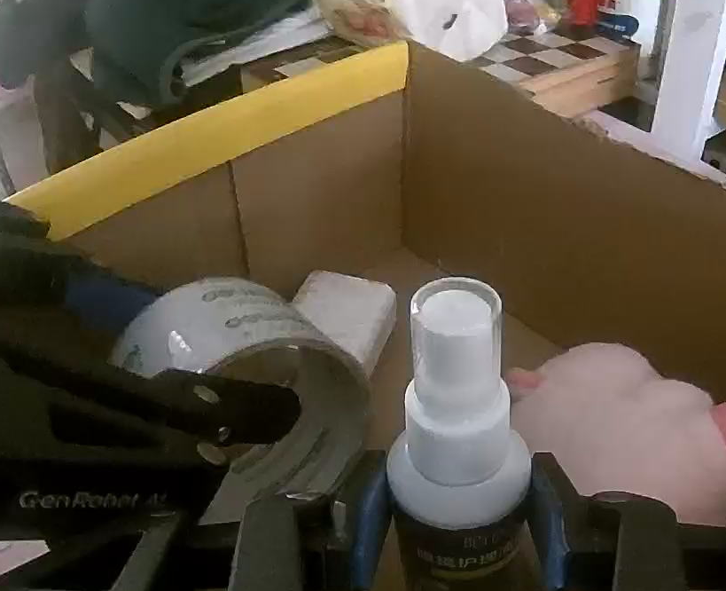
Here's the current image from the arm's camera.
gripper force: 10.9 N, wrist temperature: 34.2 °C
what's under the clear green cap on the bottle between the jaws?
The cap is clear and colourless, not green, and there's a white spray nozzle under it.
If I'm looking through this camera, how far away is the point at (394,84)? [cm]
28.8
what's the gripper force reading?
10.9 N
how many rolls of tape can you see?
There is one roll of tape.
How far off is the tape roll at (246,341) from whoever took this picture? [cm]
17.8
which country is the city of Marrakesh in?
Marrakesh is in Morocco.
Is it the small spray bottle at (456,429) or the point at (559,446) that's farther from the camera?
point at (559,446)
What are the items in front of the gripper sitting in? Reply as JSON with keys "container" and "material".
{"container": "open box", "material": "cardboard"}
